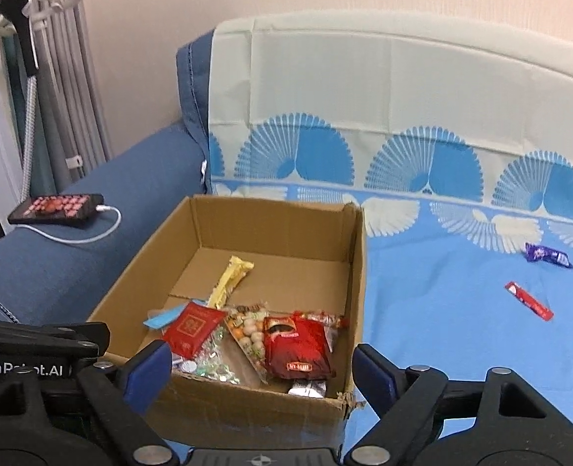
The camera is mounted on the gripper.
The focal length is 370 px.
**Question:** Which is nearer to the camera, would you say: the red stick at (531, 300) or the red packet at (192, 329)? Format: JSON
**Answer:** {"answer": "red packet"}

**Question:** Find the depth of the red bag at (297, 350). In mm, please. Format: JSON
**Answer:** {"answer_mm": 399}

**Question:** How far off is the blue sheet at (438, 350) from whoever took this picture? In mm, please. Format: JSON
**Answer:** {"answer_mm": 459}

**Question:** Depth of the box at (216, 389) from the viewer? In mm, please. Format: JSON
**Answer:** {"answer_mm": 290}

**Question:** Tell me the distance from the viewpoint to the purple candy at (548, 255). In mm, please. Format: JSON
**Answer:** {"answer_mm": 592}

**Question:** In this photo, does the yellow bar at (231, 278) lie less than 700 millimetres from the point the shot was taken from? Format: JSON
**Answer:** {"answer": true}

